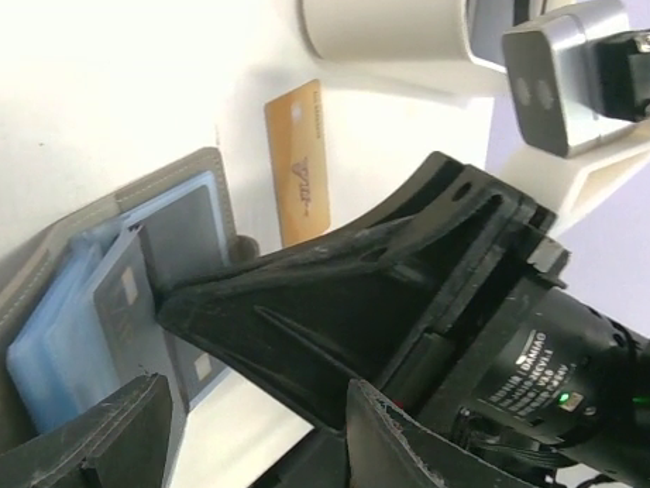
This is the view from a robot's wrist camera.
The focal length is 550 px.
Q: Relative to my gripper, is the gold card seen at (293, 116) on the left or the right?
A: Looks like right.
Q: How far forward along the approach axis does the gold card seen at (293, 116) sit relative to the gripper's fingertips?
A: That'd be 17.6 centimeters.
